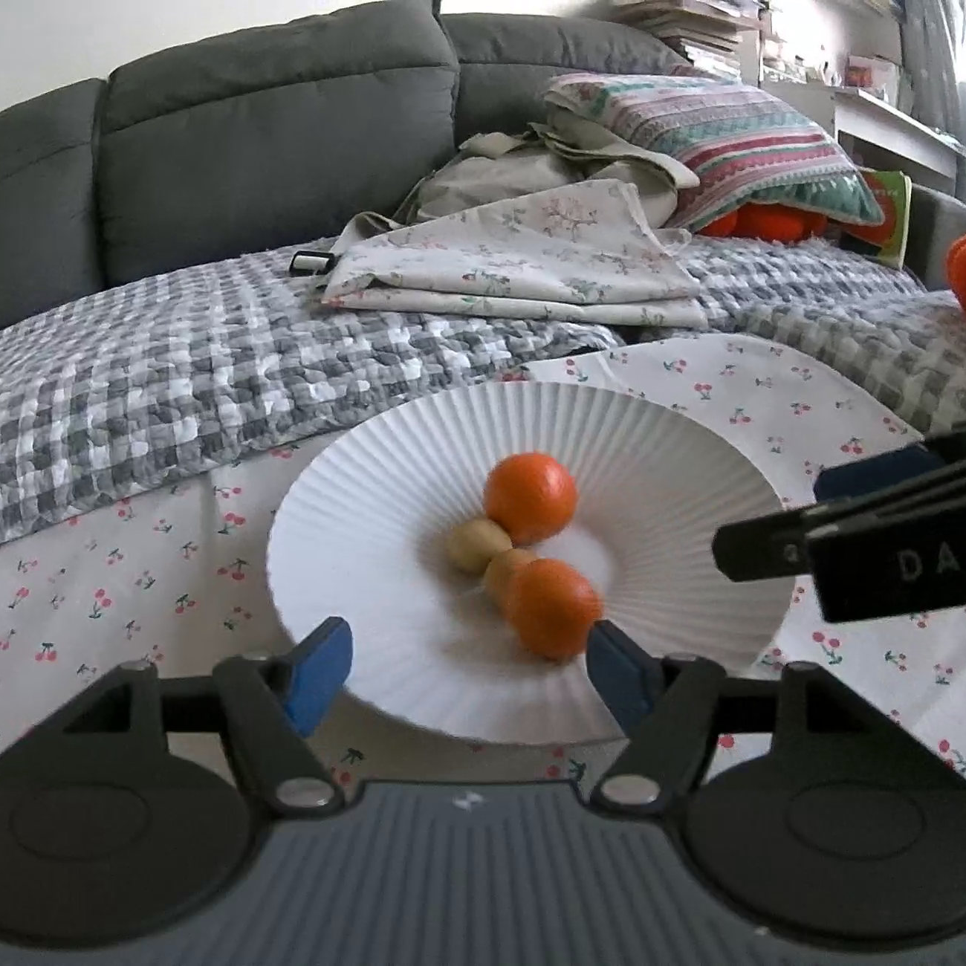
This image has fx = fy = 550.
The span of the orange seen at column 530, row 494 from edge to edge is 4.0 centimetres.
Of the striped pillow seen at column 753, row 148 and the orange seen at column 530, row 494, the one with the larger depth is the striped pillow.
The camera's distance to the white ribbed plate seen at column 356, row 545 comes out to 23.3 centimetres.
